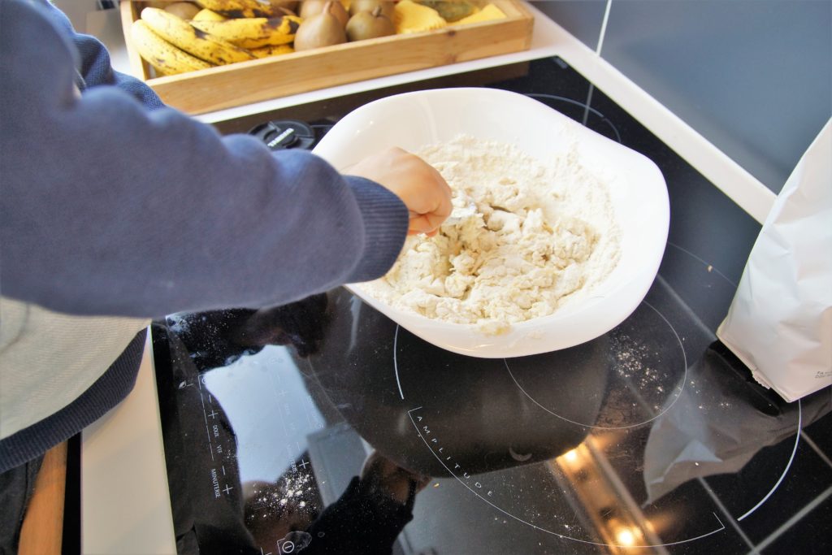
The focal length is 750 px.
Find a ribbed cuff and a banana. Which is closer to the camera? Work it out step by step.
Ribbed cuff: at (379, 228), depth ≈ 50.3 cm
Banana: at (193, 38), depth ≈ 85.9 cm
Compare the depths: 50.3 < 85.9
Closer: ribbed cuff
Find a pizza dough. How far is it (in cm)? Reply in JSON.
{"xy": [507, 238], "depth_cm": 67.7}
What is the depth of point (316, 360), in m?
0.63
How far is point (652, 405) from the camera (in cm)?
60.8
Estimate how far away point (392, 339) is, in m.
0.65
